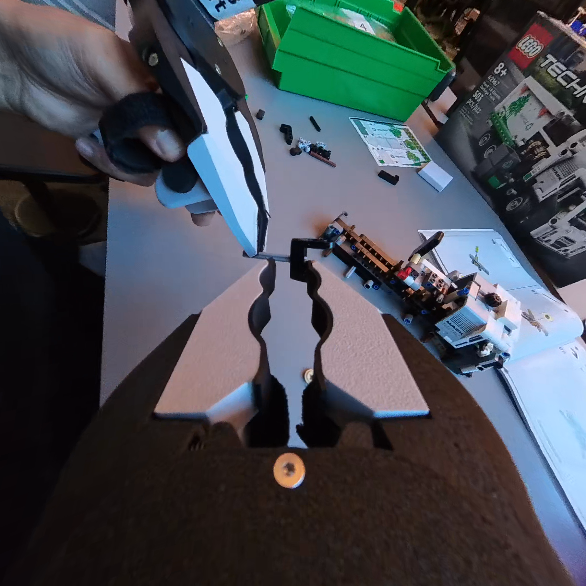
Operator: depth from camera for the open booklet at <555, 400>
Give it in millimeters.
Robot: 297 millimeters.
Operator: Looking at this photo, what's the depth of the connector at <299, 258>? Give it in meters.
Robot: 0.147 meters.
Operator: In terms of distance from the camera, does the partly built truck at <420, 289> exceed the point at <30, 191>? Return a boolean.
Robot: False
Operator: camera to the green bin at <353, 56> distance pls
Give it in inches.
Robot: 15.0 inches.
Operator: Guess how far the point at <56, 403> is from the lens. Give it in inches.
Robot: 6.3 inches.
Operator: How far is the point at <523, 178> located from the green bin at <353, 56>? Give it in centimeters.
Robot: 32.9 centimeters.
